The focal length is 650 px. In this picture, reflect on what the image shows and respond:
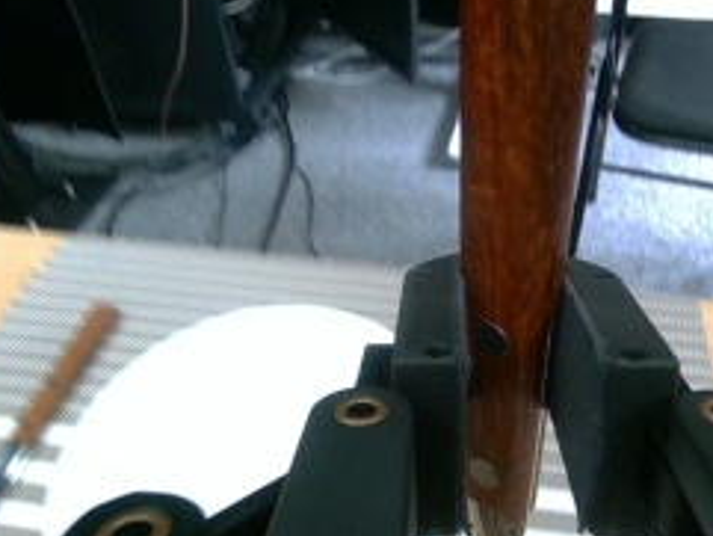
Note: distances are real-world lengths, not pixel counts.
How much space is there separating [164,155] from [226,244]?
378mm

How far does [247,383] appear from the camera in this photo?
38.1 centimetres

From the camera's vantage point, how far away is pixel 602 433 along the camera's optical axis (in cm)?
7.2

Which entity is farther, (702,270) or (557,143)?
(702,270)

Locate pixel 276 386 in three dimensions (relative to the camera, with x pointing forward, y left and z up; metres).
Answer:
(0.378, 0.044, -0.068)

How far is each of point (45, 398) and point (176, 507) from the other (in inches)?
14.23

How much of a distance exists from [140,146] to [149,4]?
391 mm

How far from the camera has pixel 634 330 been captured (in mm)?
76

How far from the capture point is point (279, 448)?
1.142 feet

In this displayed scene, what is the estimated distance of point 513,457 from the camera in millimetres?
95

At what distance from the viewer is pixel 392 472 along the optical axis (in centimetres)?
6.1

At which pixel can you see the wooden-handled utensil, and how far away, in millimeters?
(525, 152), 73 millimeters

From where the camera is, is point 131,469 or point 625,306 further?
point 131,469

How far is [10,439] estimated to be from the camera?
1.211ft

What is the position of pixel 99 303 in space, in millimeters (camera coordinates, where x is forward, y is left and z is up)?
(451, 167, -24)

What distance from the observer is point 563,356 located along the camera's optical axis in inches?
3.43

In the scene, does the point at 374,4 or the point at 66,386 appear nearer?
the point at 66,386

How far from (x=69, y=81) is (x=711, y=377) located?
1.327 meters
